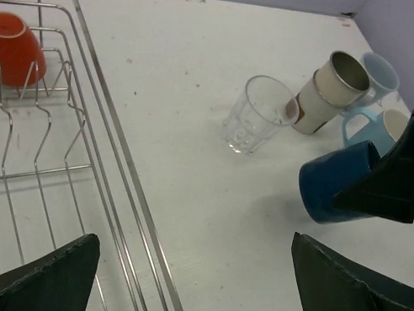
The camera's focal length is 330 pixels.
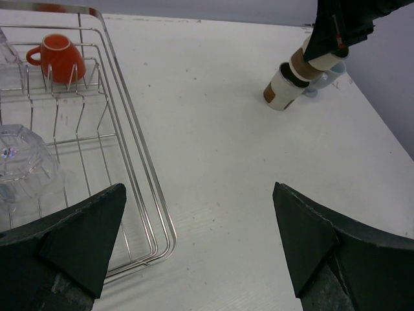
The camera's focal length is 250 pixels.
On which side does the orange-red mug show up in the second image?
left
